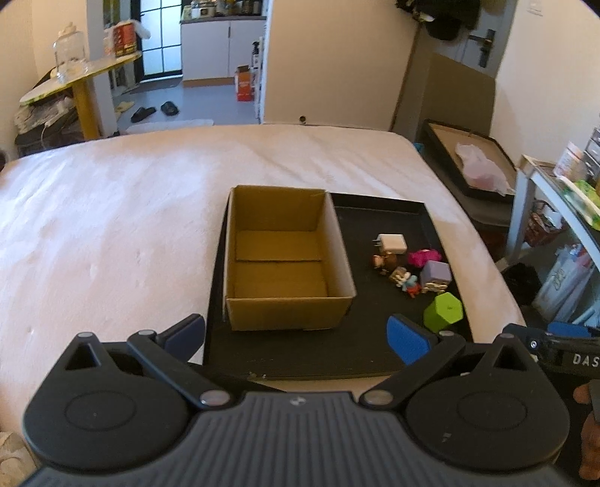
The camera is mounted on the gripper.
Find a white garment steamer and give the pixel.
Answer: I can't find the white garment steamer in this picture.
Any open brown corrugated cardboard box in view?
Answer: yep
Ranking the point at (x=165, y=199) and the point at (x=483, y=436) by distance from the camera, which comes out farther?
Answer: the point at (x=165, y=199)
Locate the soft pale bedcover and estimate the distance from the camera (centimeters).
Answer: (x=113, y=224), 48.9 cm
